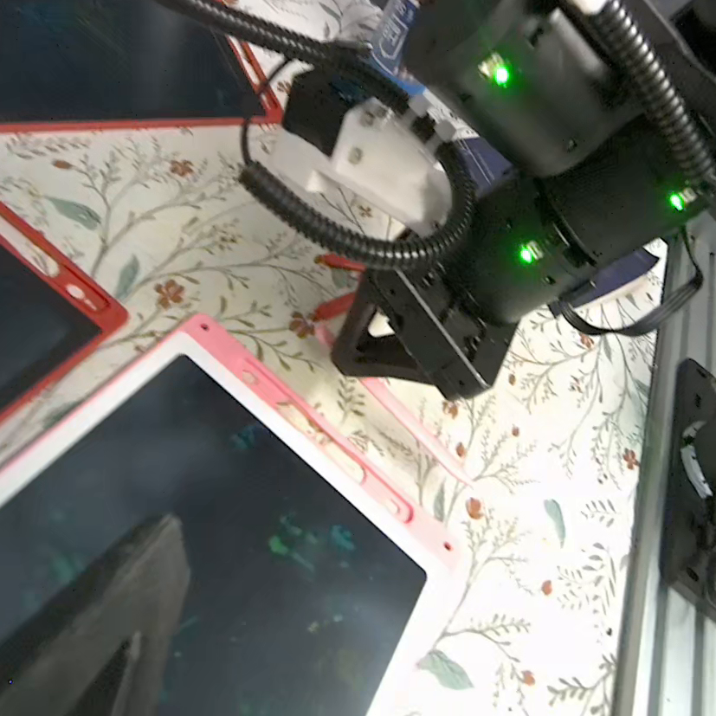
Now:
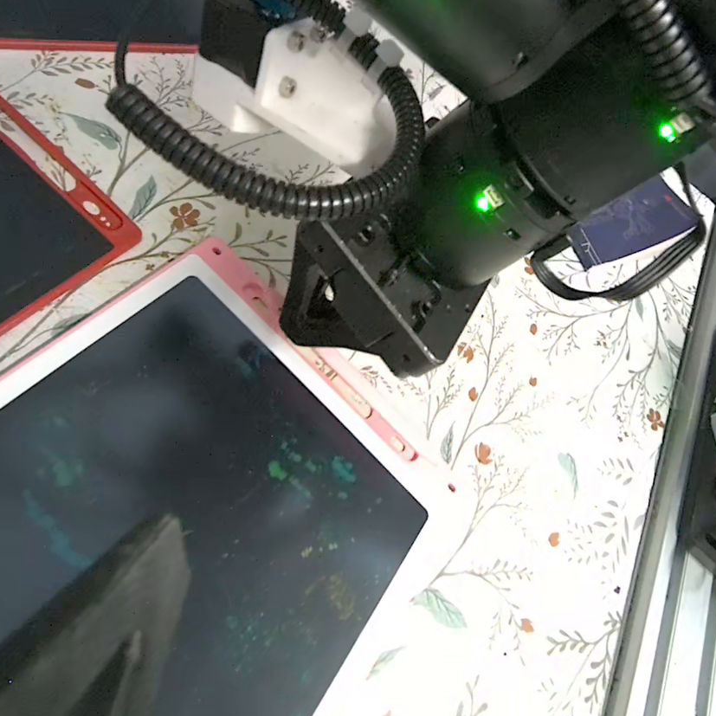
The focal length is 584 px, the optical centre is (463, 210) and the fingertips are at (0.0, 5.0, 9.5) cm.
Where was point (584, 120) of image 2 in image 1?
[610, 190]
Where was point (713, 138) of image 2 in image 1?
[710, 205]
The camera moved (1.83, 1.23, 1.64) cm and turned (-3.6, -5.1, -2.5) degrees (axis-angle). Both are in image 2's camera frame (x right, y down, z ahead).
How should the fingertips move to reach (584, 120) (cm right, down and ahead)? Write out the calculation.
Same point in image 1: (610, 190)
Lens distortion: small, but non-square pixels can throw off triangulation
Depth ≈ 16.4 cm
Right of the camera = (x - centre x) * depth / focal length = (584 - 463) * 16.4 / 584 = 3.4 cm
Down from the camera = (y - centre y) * depth / focal length = (120 - 210) * 16.4 / 584 = -2.5 cm
Offset = (right, down, depth) - fingertips = (3.4, -2.5, 16.4) - (0.0, 5.0, 9.5) = (3.4, -7.5, 6.9) cm
Between the fingers? no
